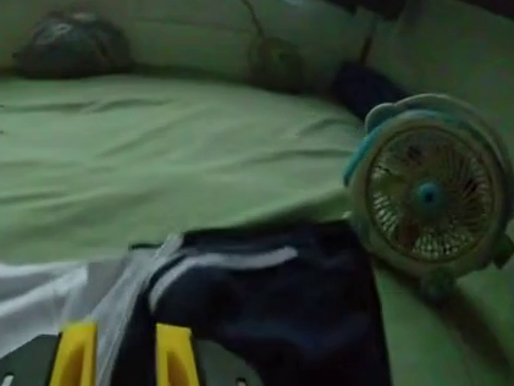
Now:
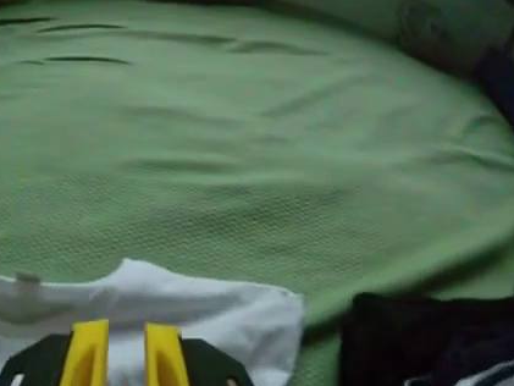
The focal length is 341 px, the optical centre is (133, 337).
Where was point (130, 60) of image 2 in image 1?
[7, 129]
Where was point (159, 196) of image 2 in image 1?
[7, 219]
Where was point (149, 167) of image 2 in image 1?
[3, 202]
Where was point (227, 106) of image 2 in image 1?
[74, 152]
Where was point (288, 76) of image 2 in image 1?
[135, 122]
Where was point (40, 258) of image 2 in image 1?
out of view
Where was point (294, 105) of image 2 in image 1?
[133, 142]
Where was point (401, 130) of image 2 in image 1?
[232, 143]
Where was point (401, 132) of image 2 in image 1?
[231, 145]
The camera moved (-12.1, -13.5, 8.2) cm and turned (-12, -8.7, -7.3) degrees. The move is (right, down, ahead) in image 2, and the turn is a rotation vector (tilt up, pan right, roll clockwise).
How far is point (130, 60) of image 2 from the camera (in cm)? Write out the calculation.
Match in image 1: (7, 129)
Lens distortion: too large to triangulate
Depth by eye ≈ 53.1 cm
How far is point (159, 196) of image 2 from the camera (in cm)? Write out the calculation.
Match in image 1: (7, 219)
Lens distortion: too large to triangulate
Depth by eye ≈ 37.7 cm
